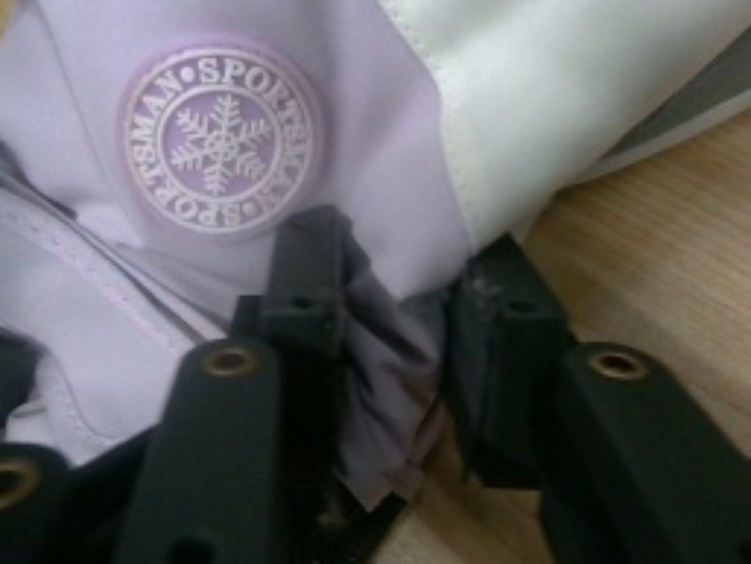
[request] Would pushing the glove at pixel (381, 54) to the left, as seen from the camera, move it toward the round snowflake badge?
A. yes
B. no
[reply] A.
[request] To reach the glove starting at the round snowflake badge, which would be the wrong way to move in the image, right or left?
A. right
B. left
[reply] B.
